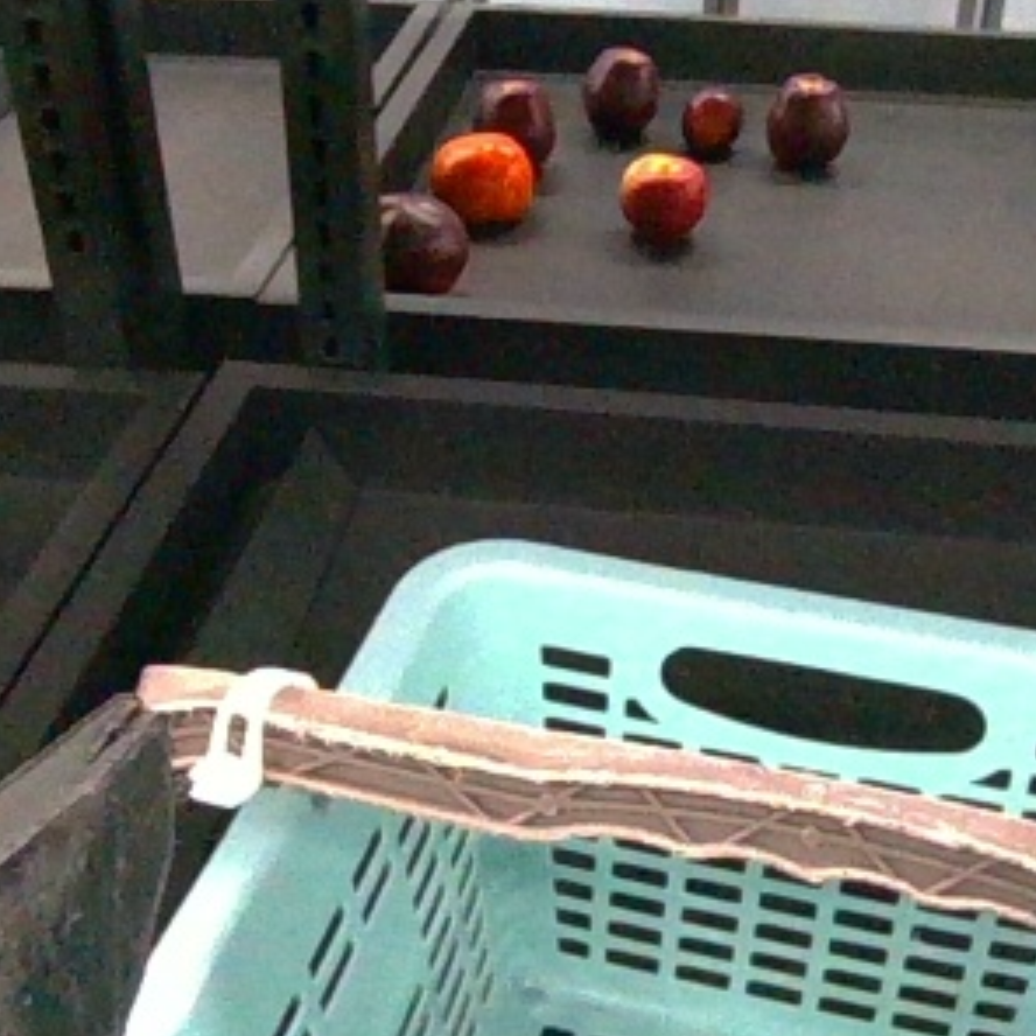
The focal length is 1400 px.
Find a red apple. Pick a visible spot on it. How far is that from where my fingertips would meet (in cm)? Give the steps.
Where the fingertips would meet: at (725, 741), depth ≈ 10.2 cm
Red apple: at (663, 187), depth ≈ 120.3 cm
Ahead = object depth - fingertip depth = 120.3 - 10.2 = 110.1 cm
Right of the fingertips ≈ 4.3 cm
Down from the fingertips ≈ -24.5 cm
Straight-line distance = sqrt(ahead^2 + right^2 + down^2) = sqrt(110.1^2 + 4.3^2 + (-24.5)^2) = 112.9 cm
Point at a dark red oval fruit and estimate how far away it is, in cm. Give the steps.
Location: (624, 78)
Edge pixels: (621, 47), (621, 141)
Size in pixels = 141 - 47 = 94 px
True size ≈ 9.7 cm
Depth = focal length * true size / size in pixels = 1400 * 9.7 / 94 = 144.5 cm
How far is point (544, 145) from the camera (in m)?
1.383
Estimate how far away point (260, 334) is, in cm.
90.3
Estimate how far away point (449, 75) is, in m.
1.457
